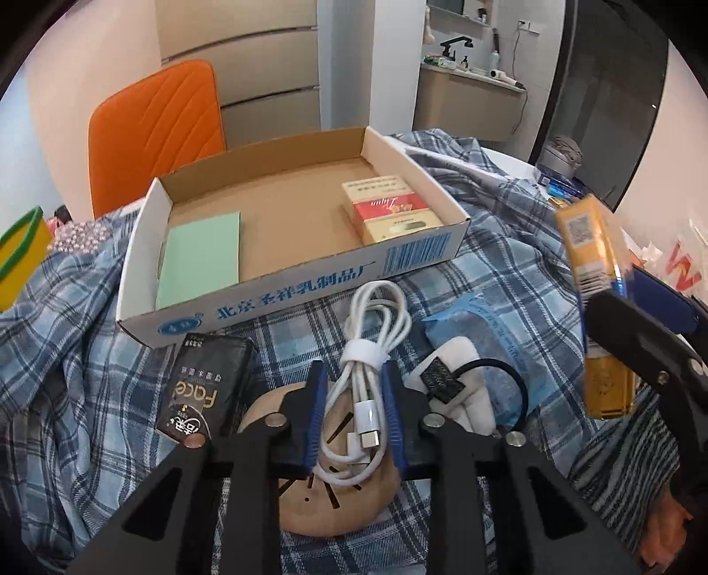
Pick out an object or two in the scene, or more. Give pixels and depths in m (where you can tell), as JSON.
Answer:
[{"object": "green card", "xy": [202, 256], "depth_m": 0.186}, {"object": "blue mask packet", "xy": [486, 327], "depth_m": 0.130}, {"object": "black tissue pack", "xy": [204, 393], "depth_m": 0.112}, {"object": "coiled white USB cable", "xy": [376, 309]}, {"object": "open cardboard box", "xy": [275, 283], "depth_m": 0.145}, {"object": "red-and-gold cigarette pack", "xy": [390, 212], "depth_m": 0.195}]

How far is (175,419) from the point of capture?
0.104 meters

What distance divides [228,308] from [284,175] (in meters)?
0.181

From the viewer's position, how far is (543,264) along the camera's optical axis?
0.209 meters

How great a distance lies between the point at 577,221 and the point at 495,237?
0.459 ft

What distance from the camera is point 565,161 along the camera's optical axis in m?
1.474

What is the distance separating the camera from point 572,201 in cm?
25.9

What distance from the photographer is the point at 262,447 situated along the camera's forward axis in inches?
2.51

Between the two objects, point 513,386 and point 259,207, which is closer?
point 513,386

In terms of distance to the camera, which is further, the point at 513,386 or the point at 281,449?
the point at 513,386

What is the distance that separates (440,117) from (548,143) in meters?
1.328

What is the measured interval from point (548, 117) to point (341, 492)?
2.107 m

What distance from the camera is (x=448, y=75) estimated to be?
883 millimetres

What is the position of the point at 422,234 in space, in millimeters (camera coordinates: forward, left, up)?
(161, -42, 39)

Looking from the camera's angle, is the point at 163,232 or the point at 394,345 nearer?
the point at 394,345

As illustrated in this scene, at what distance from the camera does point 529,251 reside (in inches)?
8.13

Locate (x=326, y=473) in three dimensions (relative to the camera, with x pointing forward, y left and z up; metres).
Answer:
(0.098, 0.012, -0.074)

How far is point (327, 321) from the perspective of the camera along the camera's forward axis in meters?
0.170
